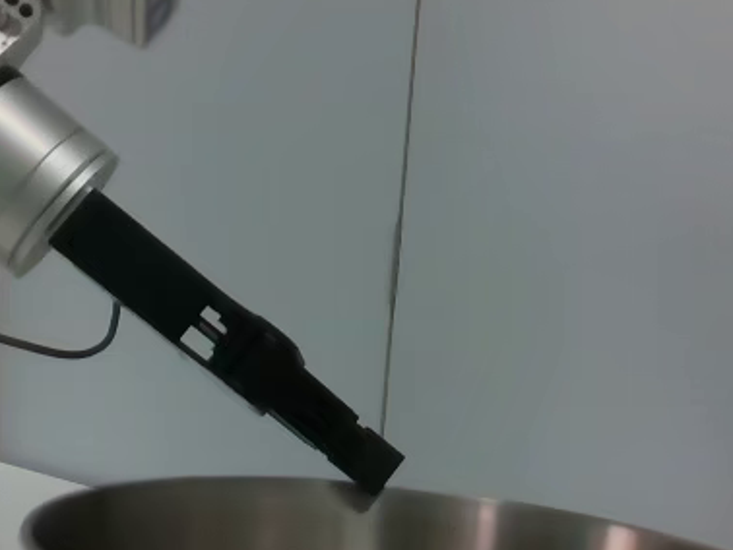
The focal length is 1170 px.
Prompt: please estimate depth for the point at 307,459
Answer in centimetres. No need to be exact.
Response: 75 centimetres

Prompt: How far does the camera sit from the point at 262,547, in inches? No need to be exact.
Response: 16 inches

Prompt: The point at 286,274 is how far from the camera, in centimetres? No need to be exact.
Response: 76 centimetres

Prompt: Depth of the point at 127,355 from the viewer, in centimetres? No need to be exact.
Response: 85 centimetres

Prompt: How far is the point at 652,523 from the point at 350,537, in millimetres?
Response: 245 millimetres

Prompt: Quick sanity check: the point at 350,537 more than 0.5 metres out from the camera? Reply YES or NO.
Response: NO

